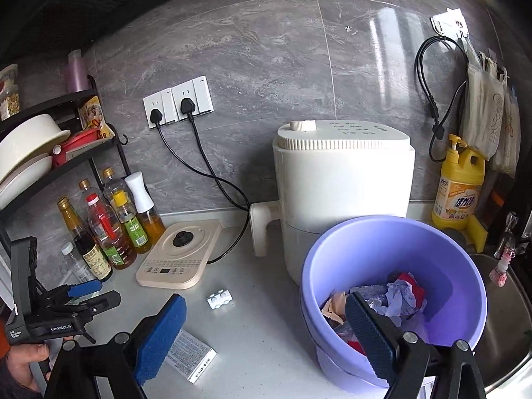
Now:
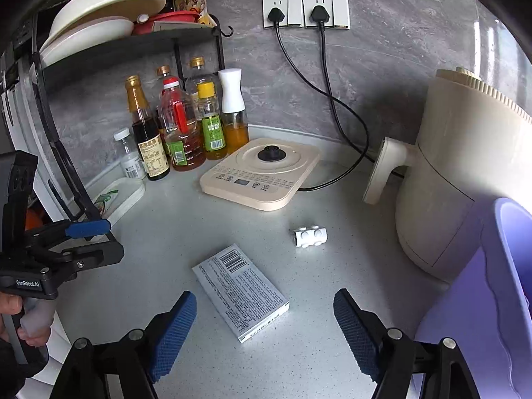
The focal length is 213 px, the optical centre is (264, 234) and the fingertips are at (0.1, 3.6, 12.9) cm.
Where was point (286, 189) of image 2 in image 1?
[196, 267]
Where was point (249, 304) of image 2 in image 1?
[188, 357]
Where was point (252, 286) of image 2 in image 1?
[187, 345]
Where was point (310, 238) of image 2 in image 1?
[219, 300]
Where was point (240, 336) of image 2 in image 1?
[188, 378]
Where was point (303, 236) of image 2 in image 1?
[213, 300]
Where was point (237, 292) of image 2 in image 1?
[179, 351]
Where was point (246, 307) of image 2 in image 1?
[186, 359]
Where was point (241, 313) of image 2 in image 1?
[184, 363]
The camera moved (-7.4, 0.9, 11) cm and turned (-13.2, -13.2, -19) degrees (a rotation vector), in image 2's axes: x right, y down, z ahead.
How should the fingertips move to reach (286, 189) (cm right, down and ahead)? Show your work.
Same point in image 1: (196, 267)
Lens distortion: too large to triangulate
Depth by eye ≈ 32.7 cm
Right of the camera ≈ 3.5 cm
Down from the camera ≈ -7.1 cm
Offset = (right, down, depth) - fingertips = (3.5, -7.1, 32.7) - (0.1, 3.6, 12.9) = (3.4, -10.7, 19.8) cm
Between the fingers? no
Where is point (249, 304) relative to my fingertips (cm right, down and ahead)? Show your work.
Same point in image 1: (188, 357)
Lens distortion: too large to triangulate
Depth by eye ≈ 20.8 cm
Right of the camera ≈ -1.5 cm
Down from the camera ≈ 7.1 cm
Offset = (right, down, depth) - fingertips = (-1.5, 7.1, 20.8) - (0.1, 3.6, 12.9) = (-1.6, 3.5, 7.9) cm
Between the fingers? no
